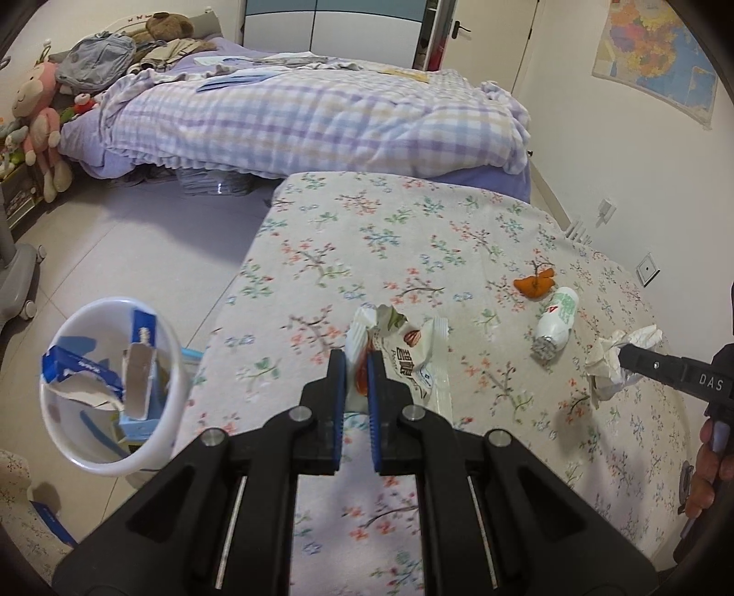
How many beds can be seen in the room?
One bed
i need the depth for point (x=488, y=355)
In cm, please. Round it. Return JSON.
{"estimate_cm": 23}
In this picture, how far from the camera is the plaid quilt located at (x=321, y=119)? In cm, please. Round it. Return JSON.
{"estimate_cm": 44}
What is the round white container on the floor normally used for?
Holding trash
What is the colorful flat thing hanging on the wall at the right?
It is a map.
